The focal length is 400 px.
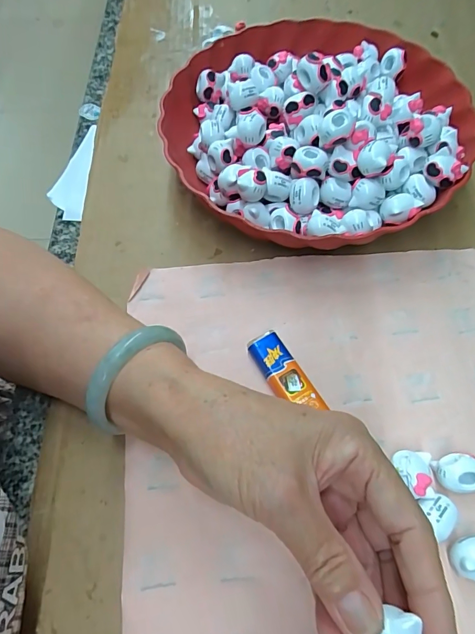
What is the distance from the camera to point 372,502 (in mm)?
168

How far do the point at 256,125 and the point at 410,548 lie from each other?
0.911 ft

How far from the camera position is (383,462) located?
171mm

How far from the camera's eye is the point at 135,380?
197 mm

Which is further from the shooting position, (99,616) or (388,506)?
(99,616)

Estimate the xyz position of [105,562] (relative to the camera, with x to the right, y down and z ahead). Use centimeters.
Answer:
(-7.5, 13.8, 22.7)

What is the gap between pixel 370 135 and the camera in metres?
0.286

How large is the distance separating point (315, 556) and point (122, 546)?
0.424 feet

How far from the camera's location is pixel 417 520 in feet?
0.531

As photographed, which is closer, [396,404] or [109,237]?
[396,404]

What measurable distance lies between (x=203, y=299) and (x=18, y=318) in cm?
12.4

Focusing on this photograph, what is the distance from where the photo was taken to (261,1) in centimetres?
50.2

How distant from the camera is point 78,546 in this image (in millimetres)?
231

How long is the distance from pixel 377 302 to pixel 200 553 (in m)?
0.202

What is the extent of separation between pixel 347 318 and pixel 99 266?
19.4 cm

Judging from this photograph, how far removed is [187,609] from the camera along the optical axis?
21.7 cm

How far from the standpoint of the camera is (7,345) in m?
0.231

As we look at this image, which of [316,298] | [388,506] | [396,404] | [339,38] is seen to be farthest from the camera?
[339,38]

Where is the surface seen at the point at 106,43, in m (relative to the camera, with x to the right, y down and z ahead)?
(-0.152, -0.317, 0.451)

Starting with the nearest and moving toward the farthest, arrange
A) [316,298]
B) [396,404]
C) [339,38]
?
1. [396,404]
2. [316,298]
3. [339,38]

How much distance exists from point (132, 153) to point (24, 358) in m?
0.223

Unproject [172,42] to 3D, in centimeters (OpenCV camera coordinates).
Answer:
(-7.3, -30.5, 43.4)

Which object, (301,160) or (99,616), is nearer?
(99,616)
